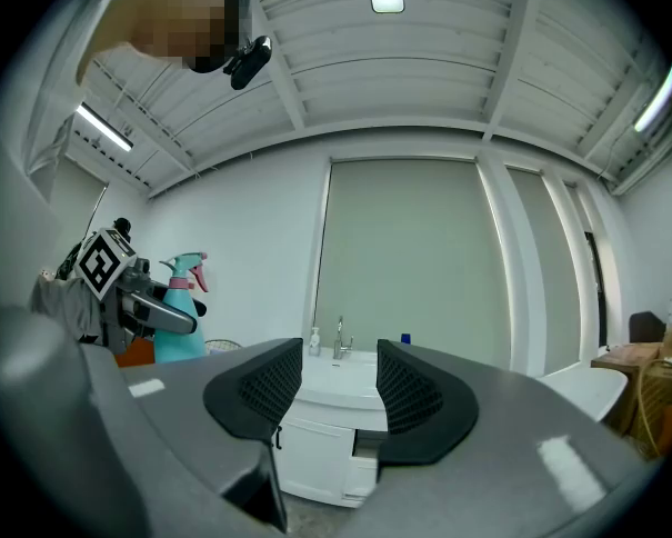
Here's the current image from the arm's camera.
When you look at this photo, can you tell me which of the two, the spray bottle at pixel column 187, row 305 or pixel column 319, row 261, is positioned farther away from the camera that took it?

It's pixel column 319, row 261.

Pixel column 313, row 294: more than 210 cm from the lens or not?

no

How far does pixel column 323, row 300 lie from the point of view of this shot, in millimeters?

It's about 1229 mm away.

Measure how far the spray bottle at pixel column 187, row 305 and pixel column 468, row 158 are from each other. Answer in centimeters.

I'd say 221.2 cm.

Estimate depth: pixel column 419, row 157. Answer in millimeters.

That's 1361 mm.

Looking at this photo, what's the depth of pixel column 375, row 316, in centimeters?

Pixel column 375, row 316 sits about 112.7 cm away.

